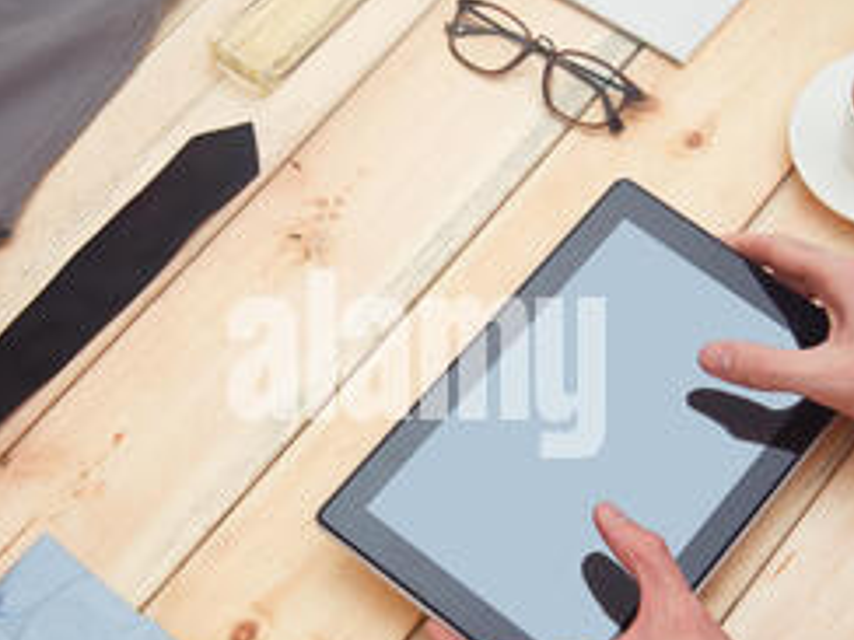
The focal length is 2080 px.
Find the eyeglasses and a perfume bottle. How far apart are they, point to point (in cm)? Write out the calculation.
Eyeglasses: pixel (561, 68), depth ≈ 128.0 cm
Perfume bottle: pixel (309, 1), depth ≈ 130.1 cm
Offset in the image plane ≈ 16.2 cm
Depth offset = 130.1 - 128.0 = 2.1 cm
Distance = sqrt(offset in the image plane^2 + depth offset^2) = sqrt(16.2^2 + 2.1^2) = 16.3 cm
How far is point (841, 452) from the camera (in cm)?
116.4
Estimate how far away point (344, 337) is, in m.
1.221
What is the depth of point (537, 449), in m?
1.129
